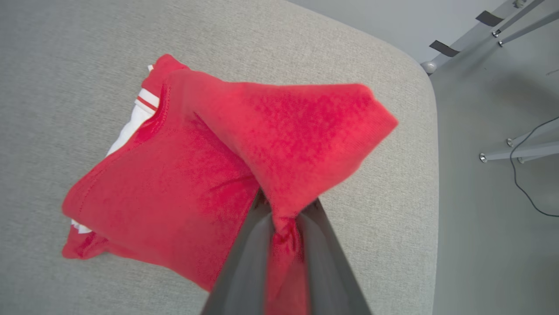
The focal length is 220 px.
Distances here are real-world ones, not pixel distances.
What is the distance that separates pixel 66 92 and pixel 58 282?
173 mm

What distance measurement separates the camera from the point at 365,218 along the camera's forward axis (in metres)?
0.246

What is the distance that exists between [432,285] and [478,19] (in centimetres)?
50.0

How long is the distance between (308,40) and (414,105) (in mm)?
187

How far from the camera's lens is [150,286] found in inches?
7.33

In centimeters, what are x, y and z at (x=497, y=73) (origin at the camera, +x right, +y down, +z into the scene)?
(119.3, -44.7, 111.0)

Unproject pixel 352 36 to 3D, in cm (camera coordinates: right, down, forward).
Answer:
(11.5, -18.5, 32.9)

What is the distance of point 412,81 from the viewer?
33.9 centimetres

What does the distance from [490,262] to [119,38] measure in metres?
1.283

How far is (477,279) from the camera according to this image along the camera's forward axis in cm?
78.1

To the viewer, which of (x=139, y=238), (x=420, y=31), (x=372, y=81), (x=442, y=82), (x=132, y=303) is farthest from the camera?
(x=442, y=82)

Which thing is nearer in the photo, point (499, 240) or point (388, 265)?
point (388, 265)

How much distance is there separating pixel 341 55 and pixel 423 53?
0.353 meters

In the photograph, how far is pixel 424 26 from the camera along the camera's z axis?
0.450 metres

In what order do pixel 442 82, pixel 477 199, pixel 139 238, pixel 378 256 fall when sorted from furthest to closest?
pixel 442 82, pixel 477 199, pixel 378 256, pixel 139 238

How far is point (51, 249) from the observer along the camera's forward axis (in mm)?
175

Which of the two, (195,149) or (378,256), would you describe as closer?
(195,149)

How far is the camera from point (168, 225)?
14.9cm

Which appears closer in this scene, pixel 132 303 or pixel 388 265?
pixel 132 303

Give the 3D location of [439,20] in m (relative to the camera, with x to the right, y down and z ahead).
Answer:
(0.334, -0.280, 0.429)

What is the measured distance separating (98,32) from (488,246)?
1274 millimetres

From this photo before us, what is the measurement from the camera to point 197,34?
0.831 feet

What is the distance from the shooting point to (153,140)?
0.582 ft
